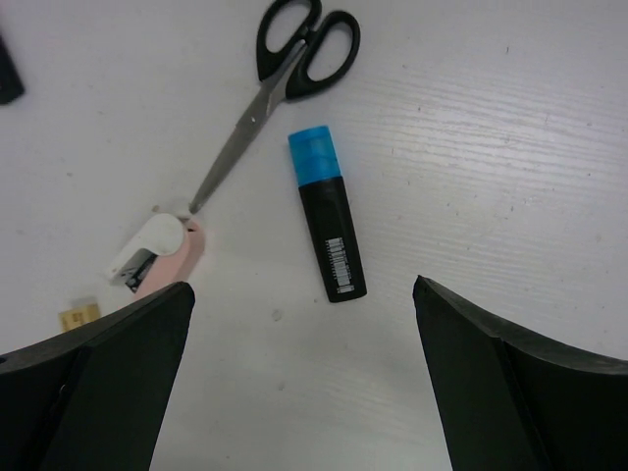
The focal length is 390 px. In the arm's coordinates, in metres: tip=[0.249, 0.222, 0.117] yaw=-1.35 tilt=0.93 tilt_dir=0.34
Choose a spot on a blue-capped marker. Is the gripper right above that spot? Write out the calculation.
Blue-capped marker: pixel (326, 226)
Going straight down, the gripper lands at: (328, 277)
Error right in the image ≈ 0.000 m
Error up in the image ≈ 0.031 m
Image right, in the arm's axes = (cos(yaw), sin(yaw)) = (cos(-1.35), sin(-1.35)) = (0.219, -0.976)
Image up, in the arm's axes = (-sin(yaw), cos(yaw)) = (0.976, 0.219)
Move = error right · image right + error up · image up = 0.000 · (0.219, -0.976) + 0.031 · (0.976, 0.219) = (0.030, 0.007) m
Goal = tip + move = (0.249, 0.222) + (0.030, 0.007) = (0.279, 0.229) m
Length of the move = √(0.030² + 0.007²) = 0.031 m
Lined up (within 0.02 m)? 0.031 ≥ 0.02, so no
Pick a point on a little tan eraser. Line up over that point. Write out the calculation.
Little tan eraser: pixel (78, 316)
Going straight down, the gripper lands at: (328, 277)
Error right in the image ≈ -0.170 m
Error up in the image ≈ -0.026 m
Image right, in the arm's axes = (cos(yaw), sin(yaw)) = (cos(-1.35), sin(-1.35)) = (0.219, -0.976)
Image up, in the arm's axes = (-sin(yaw), cos(yaw)) = (0.976, 0.219)
Move = error right · image right + error up · image up = -0.170 · (0.219, -0.976) + (-0.026) · (0.976, 0.219) = (-0.063, 0.160) m
Goal = tip + move = (0.249, 0.222) + (-0.063, 0.160) = (0.186, 0.382) m
Length of the move = √((-0.063)² + 0.160²) = 0.172 m
Lined up before the move (within 0.02 m)? 0.172 ≥ 0.02, so no
